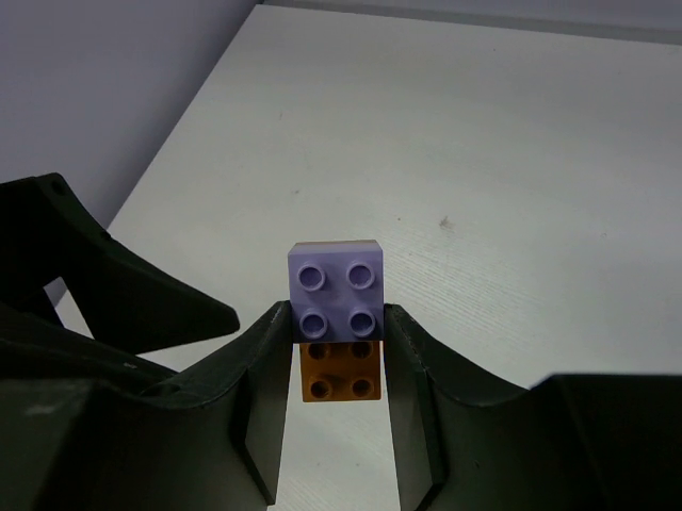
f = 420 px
Does the spot at (x=263, y=296) appear deeper in the image than the spot at (x=567, y=243)? (Y/N) Y
Does the spot at (x=517, y=87) appear deeper in the image than the spot at (x=311, y=98)? (Y/N) N
Measure the straight-line distance from the spot at (x=517, y=87) to the spot at (x=567, y=243). Reply in plain English. The real-world distance between the spot at (x=517, y=87) and the spot at (x=567, y=243) is approximately 19.0 cm.
